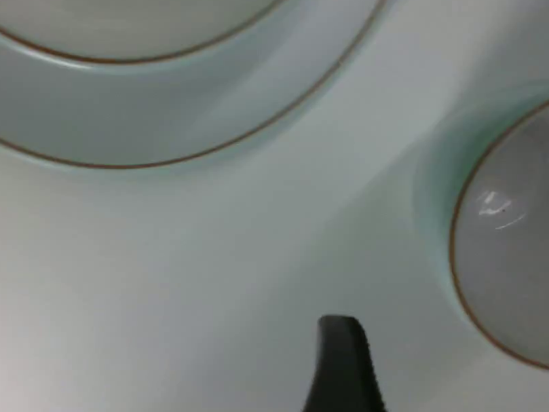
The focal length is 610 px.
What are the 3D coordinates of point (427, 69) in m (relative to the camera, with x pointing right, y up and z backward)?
(0.050, 0.045, -0.203)

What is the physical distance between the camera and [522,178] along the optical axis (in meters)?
0.214

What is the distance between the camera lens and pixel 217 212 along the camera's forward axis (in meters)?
0.208

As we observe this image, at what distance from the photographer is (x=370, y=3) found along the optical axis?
0.183m

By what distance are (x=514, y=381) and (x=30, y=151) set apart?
0.189m

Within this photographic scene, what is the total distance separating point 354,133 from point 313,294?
0.192 feet

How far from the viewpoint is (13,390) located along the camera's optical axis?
0.711 ft

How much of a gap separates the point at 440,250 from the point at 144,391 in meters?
0.118

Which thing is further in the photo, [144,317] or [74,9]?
[144,317]

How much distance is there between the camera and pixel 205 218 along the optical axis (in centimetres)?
20.8

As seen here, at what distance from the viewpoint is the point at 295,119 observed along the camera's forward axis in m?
0.202

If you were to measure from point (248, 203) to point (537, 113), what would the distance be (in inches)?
3.86

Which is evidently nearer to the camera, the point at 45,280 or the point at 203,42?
the point at 203,42

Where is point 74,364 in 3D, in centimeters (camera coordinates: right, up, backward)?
(-7.1, -5.7, -21.6)

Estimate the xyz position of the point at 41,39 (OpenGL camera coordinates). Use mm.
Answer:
(-71, 50, -184)

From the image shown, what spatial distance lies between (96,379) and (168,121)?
0.322ft

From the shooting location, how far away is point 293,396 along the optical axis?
226 millimetres

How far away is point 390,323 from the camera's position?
0.223 metres

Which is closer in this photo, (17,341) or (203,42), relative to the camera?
(203,42)

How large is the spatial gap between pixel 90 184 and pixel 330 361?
0.128 meters

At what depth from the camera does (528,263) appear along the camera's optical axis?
22.1 centimetres
